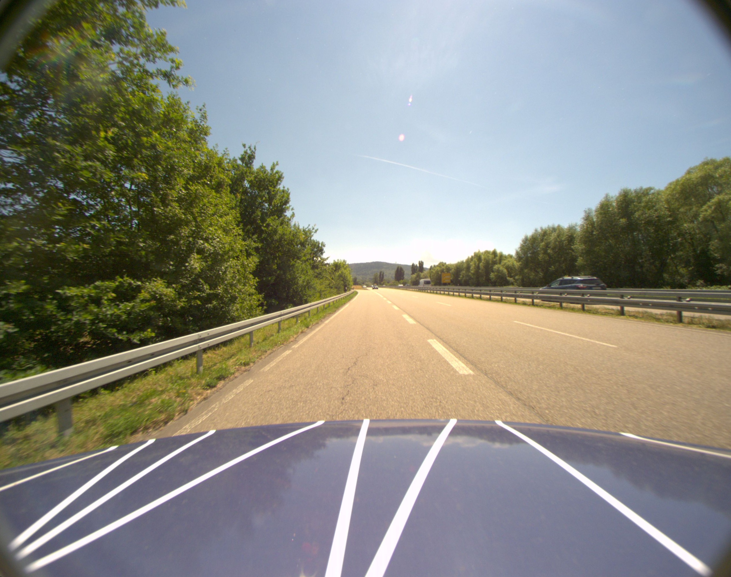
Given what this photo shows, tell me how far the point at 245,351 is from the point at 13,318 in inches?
152

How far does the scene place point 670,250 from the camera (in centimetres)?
2682

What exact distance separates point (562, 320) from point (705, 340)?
13.4 ft

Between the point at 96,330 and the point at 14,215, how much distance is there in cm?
277

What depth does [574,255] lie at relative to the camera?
4052 centimetres

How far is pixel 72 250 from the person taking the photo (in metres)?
4.35

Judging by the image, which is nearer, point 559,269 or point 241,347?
point 241,347

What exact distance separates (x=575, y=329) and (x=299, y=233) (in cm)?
1268

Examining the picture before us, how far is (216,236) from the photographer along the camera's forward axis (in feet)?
24.1

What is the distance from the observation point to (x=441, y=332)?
28.4ft

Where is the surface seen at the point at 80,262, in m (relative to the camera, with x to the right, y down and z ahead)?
(-4.90, -0.50, 4.38)

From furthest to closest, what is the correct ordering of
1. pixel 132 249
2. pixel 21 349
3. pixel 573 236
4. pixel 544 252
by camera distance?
pixel 544 252
pixel 573 236
pixel 132 249
pixel 21 349

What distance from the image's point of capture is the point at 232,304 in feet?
26.3

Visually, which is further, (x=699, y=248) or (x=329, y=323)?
(x=699, y=248)

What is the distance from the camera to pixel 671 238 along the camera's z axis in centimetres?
2703

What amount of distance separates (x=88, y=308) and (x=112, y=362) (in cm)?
209

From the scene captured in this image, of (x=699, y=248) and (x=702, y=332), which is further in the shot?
(x=699, y=248)

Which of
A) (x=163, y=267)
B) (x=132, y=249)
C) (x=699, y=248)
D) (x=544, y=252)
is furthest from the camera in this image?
(x=544, y=252)

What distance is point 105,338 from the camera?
453 cm

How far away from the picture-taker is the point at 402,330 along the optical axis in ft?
30.5

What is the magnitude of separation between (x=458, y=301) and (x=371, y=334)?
52.1 ft

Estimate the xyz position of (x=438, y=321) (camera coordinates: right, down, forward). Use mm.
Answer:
(3134, 1328, 11190)

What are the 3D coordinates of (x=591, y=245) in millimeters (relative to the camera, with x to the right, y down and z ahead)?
(27319, -5578, 31275)
